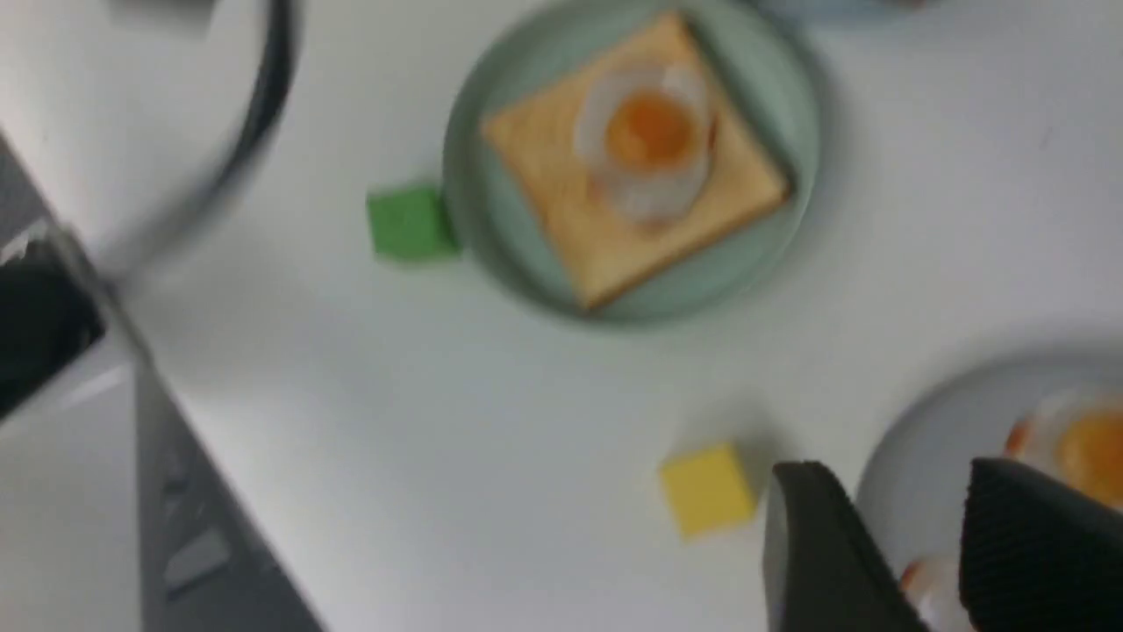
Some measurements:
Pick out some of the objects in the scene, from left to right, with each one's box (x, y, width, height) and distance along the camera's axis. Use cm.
green cube: [368, 186, 91, 76], 39.5 cm
green plate: [443, 0, 377, 323], 39.3 cm
toast slice: [482, 11, 308, 299], 38.9 cm
fried egg: [574, 65, 138, 158], 38.2 cm
yellow cube: [660, 442, 96, 97], 34.9 cm
gray plate: [856, 348, 267, 227], 35.9 cm
fried egg: [900, 557, 75, 75], 35.3 cm
fried egg: [1005, 391, 118, 119], 34.2 cm

